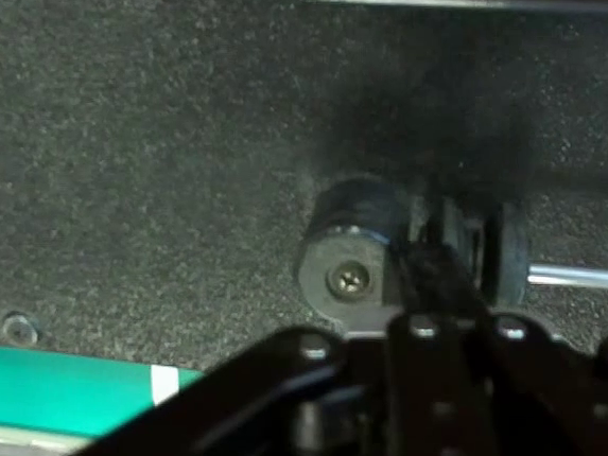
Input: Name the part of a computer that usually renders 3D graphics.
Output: The graphics processor (GPU)
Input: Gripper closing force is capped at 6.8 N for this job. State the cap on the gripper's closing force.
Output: The gripper's closing force is capped at 6.8 N.
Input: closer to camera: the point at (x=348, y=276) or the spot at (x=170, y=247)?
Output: the point at (x=348, y=276)
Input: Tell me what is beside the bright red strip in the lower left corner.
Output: The strip in the lower left corner is green, not red, and it has a white band across it beside the dark speckled surface.
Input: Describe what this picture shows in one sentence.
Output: A dark gripper reaches toward a rounded grey fitting and some dark discs on a speckled dark surface, with a green strip at the lower left.
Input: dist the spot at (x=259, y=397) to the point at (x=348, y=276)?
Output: ~0.070 m
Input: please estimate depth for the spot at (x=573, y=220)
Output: ~0.194 m
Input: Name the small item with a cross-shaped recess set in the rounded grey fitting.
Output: A cross-head screw
